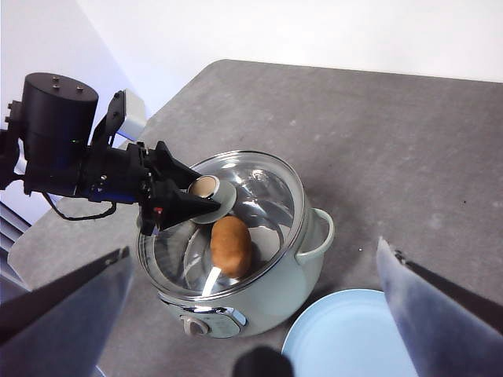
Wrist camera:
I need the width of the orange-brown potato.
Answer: Roughly 5.6 centimeters.
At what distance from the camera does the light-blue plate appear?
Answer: Estimated at 45.5 centimeters.
